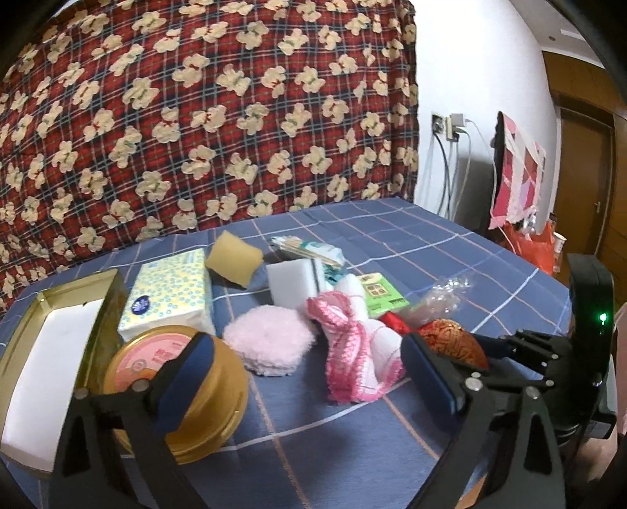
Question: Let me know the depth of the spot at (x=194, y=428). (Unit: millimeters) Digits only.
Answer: 102

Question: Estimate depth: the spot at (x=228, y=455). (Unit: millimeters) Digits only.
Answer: 120

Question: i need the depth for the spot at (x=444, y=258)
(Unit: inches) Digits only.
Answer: 13.9

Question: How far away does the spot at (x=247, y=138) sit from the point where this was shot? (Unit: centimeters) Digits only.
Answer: 44.9

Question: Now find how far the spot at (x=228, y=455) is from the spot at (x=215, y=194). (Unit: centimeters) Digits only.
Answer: 48.8

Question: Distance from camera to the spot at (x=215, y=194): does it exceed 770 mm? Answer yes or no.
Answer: No.

